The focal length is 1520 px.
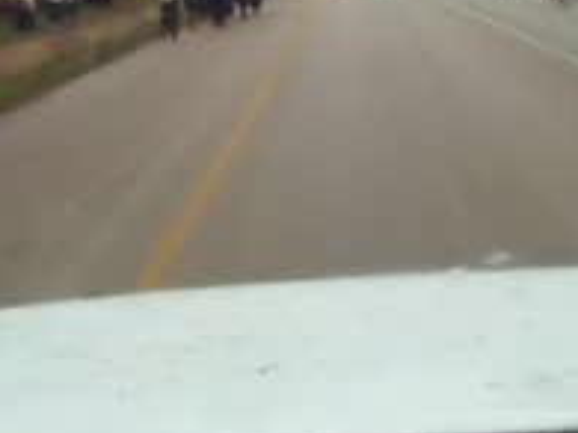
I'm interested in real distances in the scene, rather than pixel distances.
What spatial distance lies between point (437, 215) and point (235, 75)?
11554 millimetres

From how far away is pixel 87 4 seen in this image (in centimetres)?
4189

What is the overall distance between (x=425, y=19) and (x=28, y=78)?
1319 cm

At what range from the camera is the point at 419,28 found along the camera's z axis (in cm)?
2867

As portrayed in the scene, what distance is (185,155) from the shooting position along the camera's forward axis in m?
12.5

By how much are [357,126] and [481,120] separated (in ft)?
3.75

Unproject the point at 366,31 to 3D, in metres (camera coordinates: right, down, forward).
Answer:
(1.46, -3.50, 28.48)

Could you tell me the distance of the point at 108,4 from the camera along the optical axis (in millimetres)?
44803

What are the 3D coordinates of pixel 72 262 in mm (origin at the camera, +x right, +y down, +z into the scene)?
(-1165, 244, 8293)

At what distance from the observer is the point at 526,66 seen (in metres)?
19.3

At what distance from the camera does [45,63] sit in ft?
75.6

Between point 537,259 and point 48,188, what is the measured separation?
4.69 metres

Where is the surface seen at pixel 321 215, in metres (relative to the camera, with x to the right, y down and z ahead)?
(0.20, -0.01, 9.34)

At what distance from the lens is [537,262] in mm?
7596

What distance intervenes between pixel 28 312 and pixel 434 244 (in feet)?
15.7

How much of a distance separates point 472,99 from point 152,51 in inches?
491

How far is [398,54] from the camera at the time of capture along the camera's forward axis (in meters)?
22.2

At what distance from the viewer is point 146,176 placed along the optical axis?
1145cm
